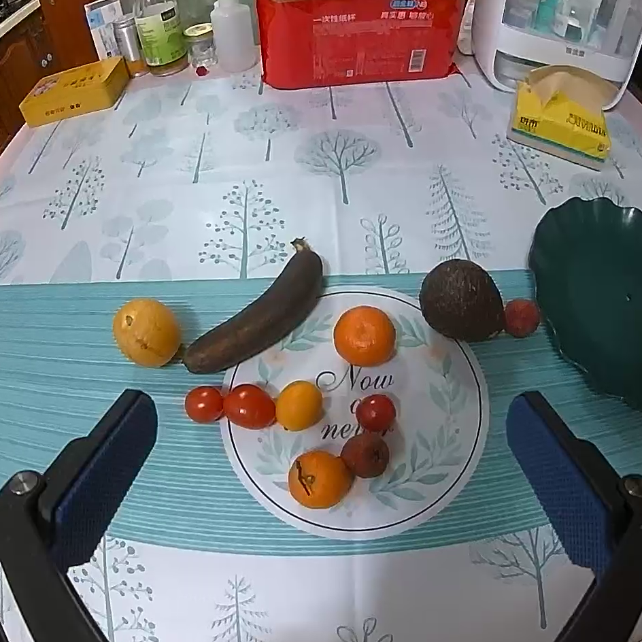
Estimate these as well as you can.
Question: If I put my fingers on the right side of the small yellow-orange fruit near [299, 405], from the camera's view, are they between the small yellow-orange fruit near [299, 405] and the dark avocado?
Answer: yes

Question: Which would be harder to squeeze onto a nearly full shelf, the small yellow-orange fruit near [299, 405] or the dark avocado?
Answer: the dark avocado

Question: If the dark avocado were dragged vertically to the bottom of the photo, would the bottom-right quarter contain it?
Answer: yes

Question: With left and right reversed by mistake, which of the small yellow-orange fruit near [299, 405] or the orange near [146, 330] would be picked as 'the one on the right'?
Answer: the orange

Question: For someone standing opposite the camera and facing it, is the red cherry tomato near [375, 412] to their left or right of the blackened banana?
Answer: left

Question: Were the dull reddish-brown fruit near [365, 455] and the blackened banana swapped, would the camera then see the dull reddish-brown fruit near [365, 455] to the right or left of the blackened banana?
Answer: left

